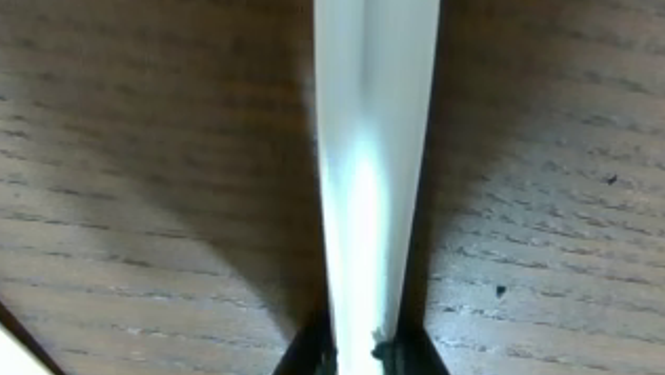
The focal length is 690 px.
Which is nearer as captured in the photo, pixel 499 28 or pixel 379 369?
pixel 499 28

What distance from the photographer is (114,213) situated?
0.082 m

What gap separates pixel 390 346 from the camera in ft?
0.284

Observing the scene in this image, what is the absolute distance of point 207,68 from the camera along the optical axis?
0.068 meters

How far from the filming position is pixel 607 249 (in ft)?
0.278

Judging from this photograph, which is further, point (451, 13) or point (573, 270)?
point (573, 270)

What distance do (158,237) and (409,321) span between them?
0.114 ft

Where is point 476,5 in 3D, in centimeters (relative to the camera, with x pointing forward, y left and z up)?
(6.3, -1.4, 1.7)

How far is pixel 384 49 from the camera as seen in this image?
0.065 m

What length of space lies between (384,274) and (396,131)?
0.070 feet

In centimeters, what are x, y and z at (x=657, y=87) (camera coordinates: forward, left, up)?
(6.8, -3.3, 1.0)

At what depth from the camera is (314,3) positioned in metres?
0.062

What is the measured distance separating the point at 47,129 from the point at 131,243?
0.018 m

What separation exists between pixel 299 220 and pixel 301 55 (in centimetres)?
2.3

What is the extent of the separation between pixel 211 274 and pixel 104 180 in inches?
0.75

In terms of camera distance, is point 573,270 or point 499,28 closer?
point 499,28

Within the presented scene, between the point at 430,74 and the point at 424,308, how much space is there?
37 millimetres

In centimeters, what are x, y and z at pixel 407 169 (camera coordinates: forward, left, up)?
(7.5, -0.8, 0.2)

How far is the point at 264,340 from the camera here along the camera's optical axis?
9.8cm

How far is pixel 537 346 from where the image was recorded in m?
0.098

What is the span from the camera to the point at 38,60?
0.222ft
